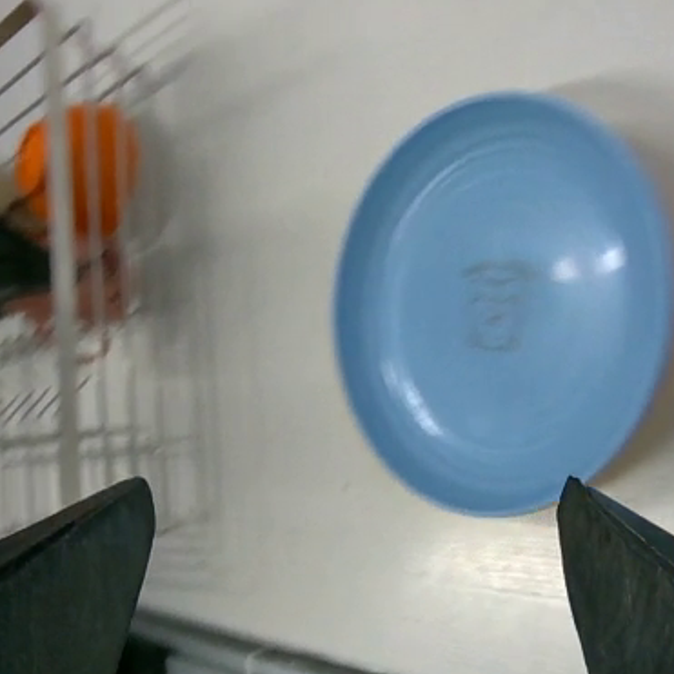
Looking at the gripper, is the blue plate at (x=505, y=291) off to its left or its right?
=> right
The blue plate: how far in front of the fingers, along the direction the hand points? Use centimetres. Leave out the unit.
=> 19.0
